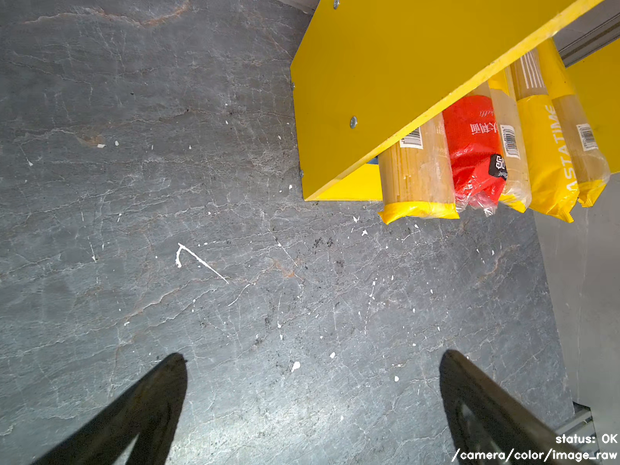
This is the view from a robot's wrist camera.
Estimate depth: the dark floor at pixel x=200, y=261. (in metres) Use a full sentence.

From where the picture was taken, the dark floor at pixel x=200, y=261 is about 0.304 m away.

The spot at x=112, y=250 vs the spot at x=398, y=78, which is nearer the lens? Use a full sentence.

Comparing the spot at x=112, y=250 with the spot at x=398, y=78, the nearer to the camera is the spot at x=398, y=78.

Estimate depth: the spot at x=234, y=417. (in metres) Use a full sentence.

The z-distance from the camera to the spot at x=234, y=417 is 0.295 m.

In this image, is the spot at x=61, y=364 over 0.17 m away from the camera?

Yep.

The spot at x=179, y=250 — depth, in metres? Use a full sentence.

In this image, the depth of the spot at x=179, y=250 is roughly 0.296 m.

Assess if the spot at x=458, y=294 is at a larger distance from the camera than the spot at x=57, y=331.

Yep.

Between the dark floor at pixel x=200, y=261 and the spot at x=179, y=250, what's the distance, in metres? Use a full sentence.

The Euclidean distance from the dark floor at pixel x=200, y=261 to the spot at x=179, y=250 measures 0.024 m.

